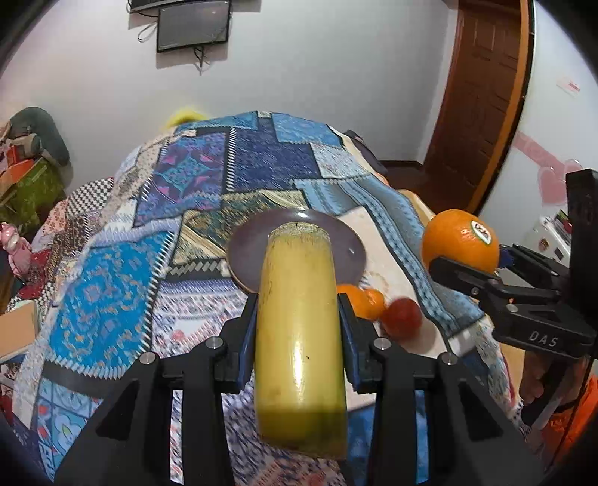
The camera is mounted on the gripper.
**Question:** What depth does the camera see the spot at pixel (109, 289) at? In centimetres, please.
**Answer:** 23.4 centimetres from the camera.

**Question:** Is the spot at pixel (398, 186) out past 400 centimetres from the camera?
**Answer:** nope

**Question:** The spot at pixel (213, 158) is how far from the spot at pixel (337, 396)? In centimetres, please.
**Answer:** Just about 52.7 centimetres.

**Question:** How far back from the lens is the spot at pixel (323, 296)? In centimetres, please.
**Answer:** I'd say 9.7 centimetres.

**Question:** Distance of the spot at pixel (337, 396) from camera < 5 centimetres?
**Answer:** nope

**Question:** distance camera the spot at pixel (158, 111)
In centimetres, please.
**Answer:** Roughly 97.6 centimetres.

